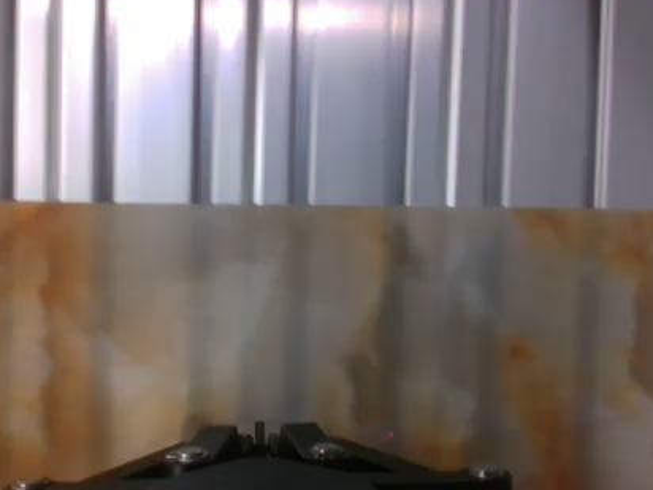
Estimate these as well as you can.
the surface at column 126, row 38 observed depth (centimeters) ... 28.4
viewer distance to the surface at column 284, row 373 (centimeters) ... 29.3
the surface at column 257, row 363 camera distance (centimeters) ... 29.1
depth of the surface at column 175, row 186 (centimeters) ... 28.7
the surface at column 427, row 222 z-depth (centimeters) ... 29.7
